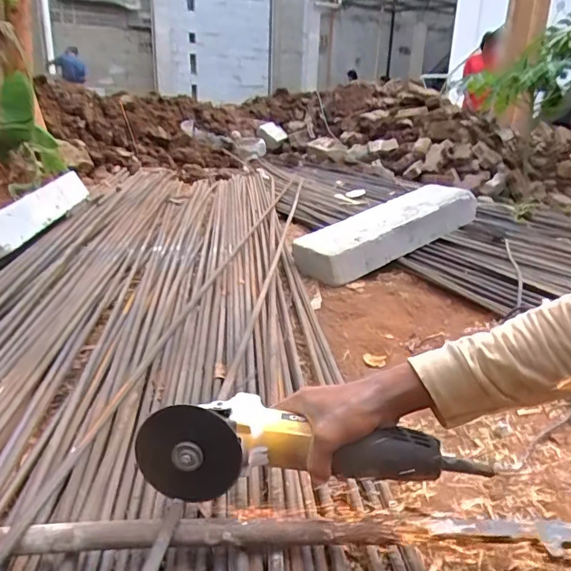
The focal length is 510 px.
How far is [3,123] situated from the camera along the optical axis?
2.049m

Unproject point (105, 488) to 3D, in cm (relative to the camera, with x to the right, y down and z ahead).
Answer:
(-21.2, 24.0, 59.8)

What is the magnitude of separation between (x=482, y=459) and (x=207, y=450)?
0.427m

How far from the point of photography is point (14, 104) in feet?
6.967

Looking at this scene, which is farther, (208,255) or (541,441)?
(208,255)

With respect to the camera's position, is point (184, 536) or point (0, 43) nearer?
point (184, 536)

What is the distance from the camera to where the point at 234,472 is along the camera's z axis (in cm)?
49.8

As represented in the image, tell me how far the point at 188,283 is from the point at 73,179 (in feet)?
2.567

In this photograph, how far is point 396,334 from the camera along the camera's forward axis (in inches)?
44.87

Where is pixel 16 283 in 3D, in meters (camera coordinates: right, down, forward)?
(-0.651, -0.005, 1.229)

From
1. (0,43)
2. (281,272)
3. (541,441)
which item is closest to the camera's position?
(541,441)

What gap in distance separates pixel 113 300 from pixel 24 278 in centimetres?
24.5

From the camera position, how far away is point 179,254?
1.558m

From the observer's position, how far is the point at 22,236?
136.8cm

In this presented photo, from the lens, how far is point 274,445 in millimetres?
505

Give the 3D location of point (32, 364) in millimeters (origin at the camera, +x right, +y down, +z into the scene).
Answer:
(-432, 135, 865)

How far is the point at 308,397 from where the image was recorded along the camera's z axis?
0.521 metres

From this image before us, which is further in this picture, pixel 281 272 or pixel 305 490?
pixel 281 272

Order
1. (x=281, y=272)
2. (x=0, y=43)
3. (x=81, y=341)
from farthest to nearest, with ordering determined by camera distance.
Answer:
(x=0, y=43) → (x=281, y=272) → (x=81, y=341)

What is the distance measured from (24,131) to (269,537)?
2.168 meters

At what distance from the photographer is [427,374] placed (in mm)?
480

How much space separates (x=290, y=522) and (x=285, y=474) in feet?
0.146
